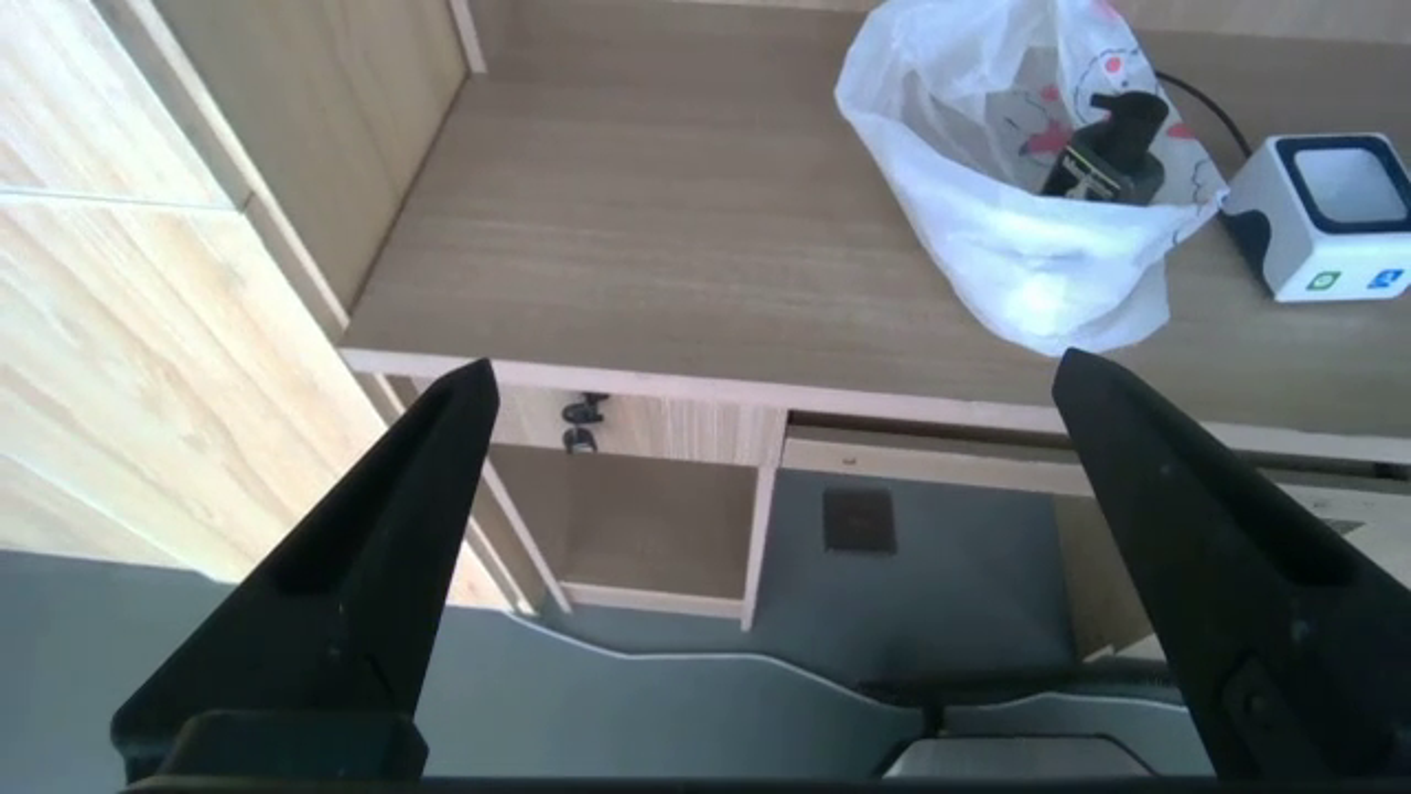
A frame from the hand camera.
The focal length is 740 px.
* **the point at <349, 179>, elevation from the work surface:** 0.06 meters
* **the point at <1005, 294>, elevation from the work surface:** 0.05 meters
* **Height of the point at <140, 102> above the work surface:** 0.18 meters
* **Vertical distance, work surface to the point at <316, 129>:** 0.10 meters
